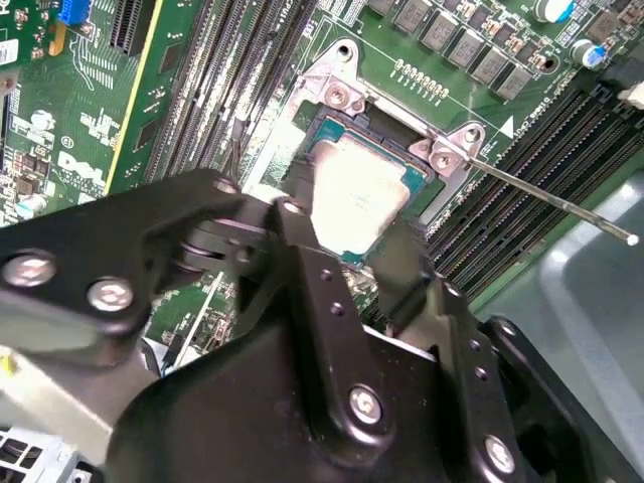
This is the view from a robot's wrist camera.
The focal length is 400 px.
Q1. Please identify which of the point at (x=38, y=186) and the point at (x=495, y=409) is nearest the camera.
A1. the point at (x=495, y=409)

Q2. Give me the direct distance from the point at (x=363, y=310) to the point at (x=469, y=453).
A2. approximately 139 mm

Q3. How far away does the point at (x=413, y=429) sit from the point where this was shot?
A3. approximately 71 mm

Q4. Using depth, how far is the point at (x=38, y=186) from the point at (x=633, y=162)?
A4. approximately 248 mm

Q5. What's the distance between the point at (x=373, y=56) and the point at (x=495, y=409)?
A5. approximately 115 mm

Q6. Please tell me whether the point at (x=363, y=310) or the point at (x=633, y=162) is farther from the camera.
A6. the point at (x=363, y=310)

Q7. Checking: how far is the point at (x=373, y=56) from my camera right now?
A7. approximately 137 mm

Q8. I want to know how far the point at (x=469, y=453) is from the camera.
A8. approximately 65 mm

